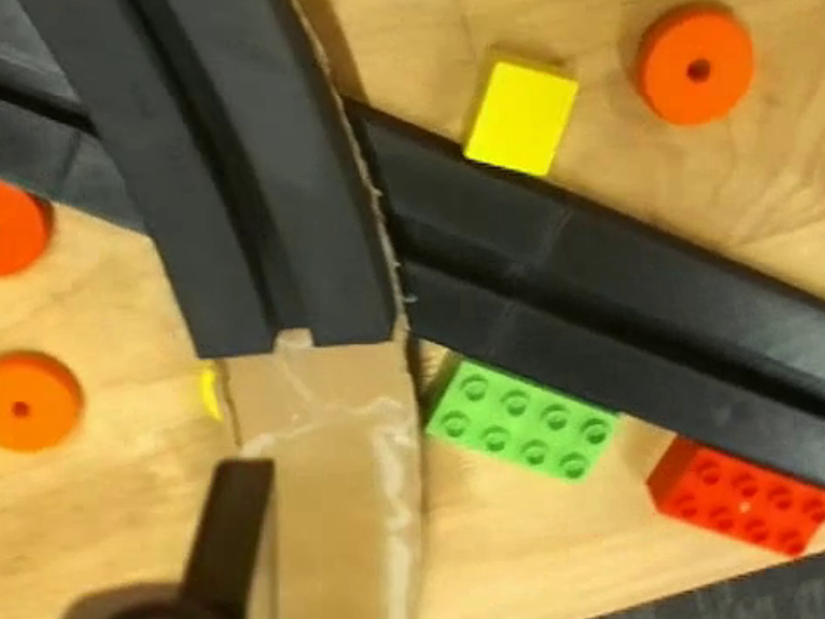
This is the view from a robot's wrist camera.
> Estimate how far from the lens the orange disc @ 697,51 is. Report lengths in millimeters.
399 millimeters
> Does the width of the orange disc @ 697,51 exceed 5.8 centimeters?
No
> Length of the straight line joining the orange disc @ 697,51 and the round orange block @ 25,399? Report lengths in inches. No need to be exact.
10 inches
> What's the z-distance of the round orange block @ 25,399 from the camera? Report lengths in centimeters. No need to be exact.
45 centimeters
